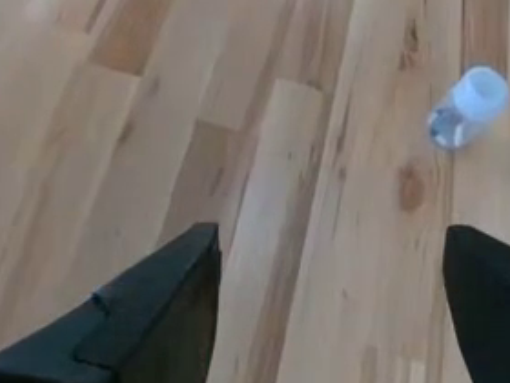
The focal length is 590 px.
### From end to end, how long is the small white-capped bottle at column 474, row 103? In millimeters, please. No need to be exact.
66 mm

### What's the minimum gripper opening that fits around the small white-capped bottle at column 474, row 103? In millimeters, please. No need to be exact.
33 mm

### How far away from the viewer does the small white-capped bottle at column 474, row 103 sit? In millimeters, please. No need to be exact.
380 mm

